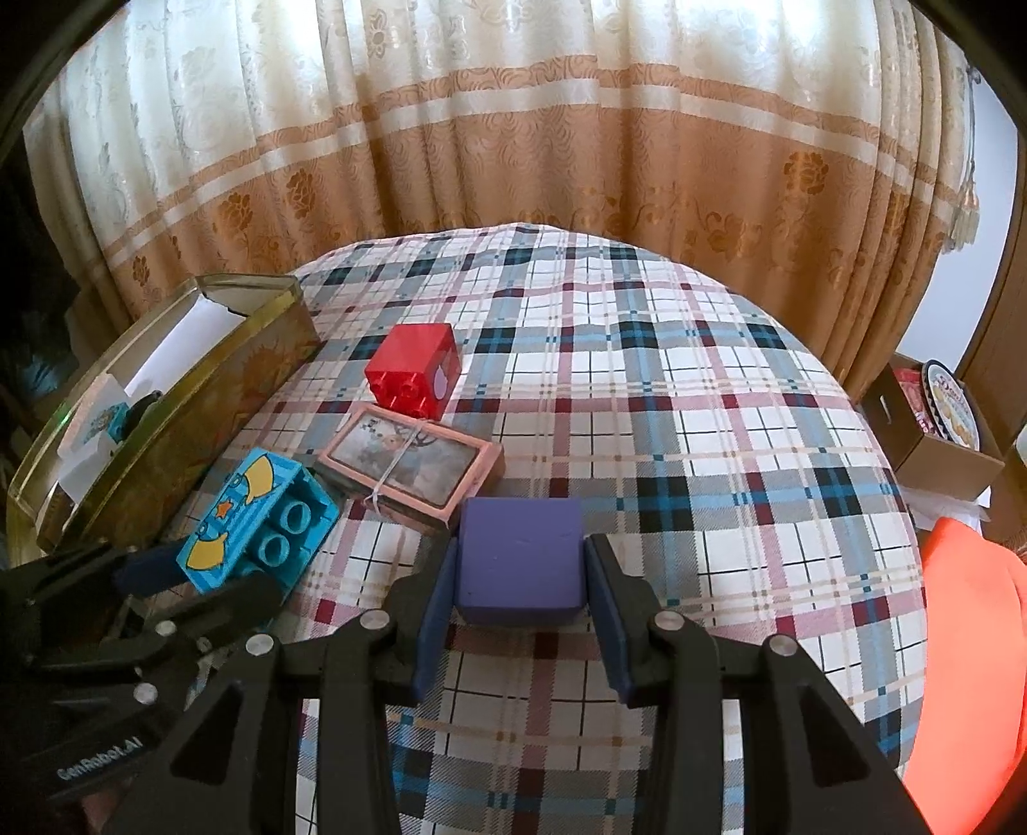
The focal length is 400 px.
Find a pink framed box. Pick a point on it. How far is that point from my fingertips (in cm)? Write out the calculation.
Where the fingertips would meet: at (521, 550), depth ≈ 12.9 cm
Pink framed box: at (411, 471), depth ≈ 14.7 cm
Ahead = object depth − fingertip depth = 14.7 − 12.9 = 1.8 cm
Right of the fingertips ≈ -4.2 cm
Down from the fingertips ≈ -2.5 cm
Total distance = √(ahead² + right² + down²) = √(1.8² + (-4.2)² + (-2.5)²) = 5.2 cm
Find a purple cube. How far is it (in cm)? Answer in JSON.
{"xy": [522, 563], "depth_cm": 11.2}
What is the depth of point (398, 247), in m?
0.325
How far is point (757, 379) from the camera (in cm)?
17.5
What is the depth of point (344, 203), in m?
0.513
